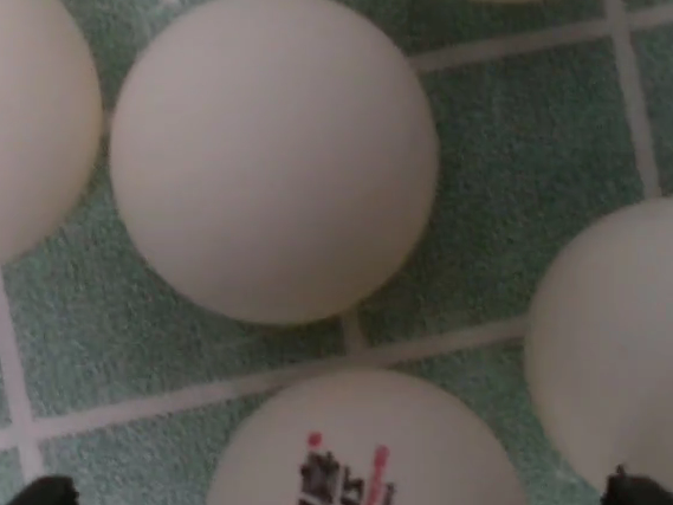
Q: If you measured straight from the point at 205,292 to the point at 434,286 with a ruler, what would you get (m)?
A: ~0.040 m
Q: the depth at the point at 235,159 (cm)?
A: ~12.5 cm
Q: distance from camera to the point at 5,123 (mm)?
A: ~126 mm
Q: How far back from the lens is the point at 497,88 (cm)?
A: ~15.8 cm
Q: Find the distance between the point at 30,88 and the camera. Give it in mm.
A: ~127 mm
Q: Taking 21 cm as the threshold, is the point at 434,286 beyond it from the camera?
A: No
